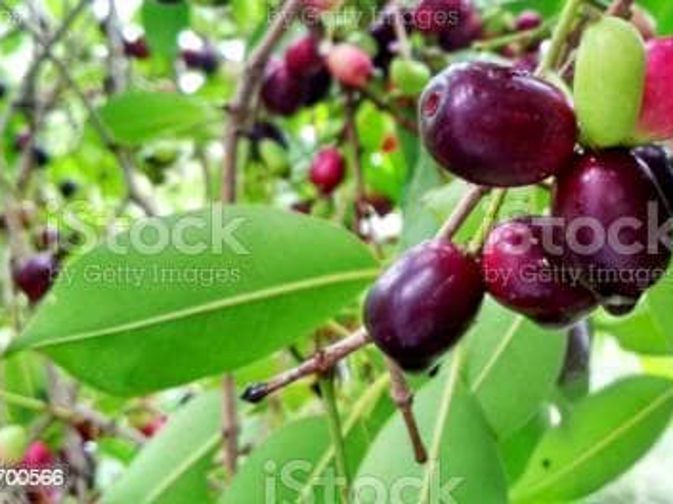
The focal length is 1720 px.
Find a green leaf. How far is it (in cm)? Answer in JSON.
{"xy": [195, 294], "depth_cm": 32.1}
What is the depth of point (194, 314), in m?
0.322
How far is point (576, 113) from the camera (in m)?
0.255
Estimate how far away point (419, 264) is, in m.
0.264
